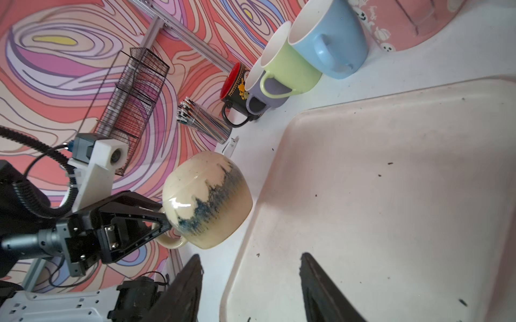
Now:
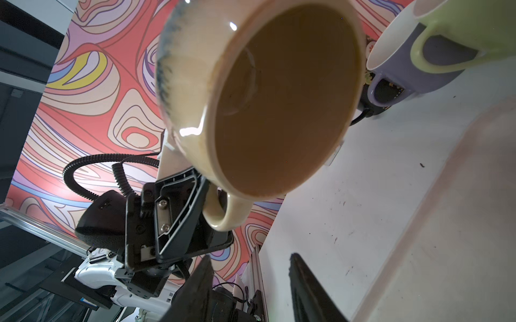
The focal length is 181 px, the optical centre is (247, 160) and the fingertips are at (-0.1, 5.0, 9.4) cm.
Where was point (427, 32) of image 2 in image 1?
[265, 76]
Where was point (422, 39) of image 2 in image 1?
[263, 79]
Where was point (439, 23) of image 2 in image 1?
[270, 73]
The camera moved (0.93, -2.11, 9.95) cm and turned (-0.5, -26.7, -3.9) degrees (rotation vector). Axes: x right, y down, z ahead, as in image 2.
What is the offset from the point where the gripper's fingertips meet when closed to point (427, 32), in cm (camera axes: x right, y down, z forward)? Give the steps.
In image 1: (265, 76)
Lens distortion: small
With the camera's turn undone = (265, 76) rotated by (0.5, 26.7, 3.9) degrees = (370, 63)
Disparity in x = 370 - 427 = -57 px
Pixels from centre = 370 - 247 = 123 px
Depth = (focal length × move right - pixels from centre × move ahead) / disparity = (181 × 0.93 - 123 × 9.95) / (-57) = (168.33 - 1223.85) / (-57) = -1055.52 / (-57) = 18.5 cm
Right of the camera ≈ 18.5 cm
Down from the camera ≈ -12.3 cm
Offset = (right, down, depth) - fingertips = (18.5, -12.3, 18.5) - (-0.1, 5.0, 9.4) = (18.6, -17.3, 9.1) cm
Is that point where the fingertips would close? no
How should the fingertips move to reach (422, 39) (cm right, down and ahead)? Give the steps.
In image 1: (263, 79)
Lens distortion: small
With the camera's turn undone = (263, 79) rotated by (0.5, 26.7, 3.9) degrees = (366, 67)
Disparity in x = 366 - 422 = -56 px
Pixels from centre = 366 - 247 = 119 px
Depth = (focal length × move right - pixels from centre × move ahead) / disparity = (181 × 0.93 - 119 × 9.95) / (-56) = (168.33 - 1184.05) / (-56) = -1015.72 / (-56) = 18.1 cm
Right of the camera ≈ 17.6 cm
Down from the camera ≈ -11.4 cm
Offset = (right, down, depth) - fingertips = (17.6, -11.4, 18.1) - (-0.1, 5.0, 9.4) = (17.7, -16.4, 8.7) cm
Is that point where the fingertips would close? no
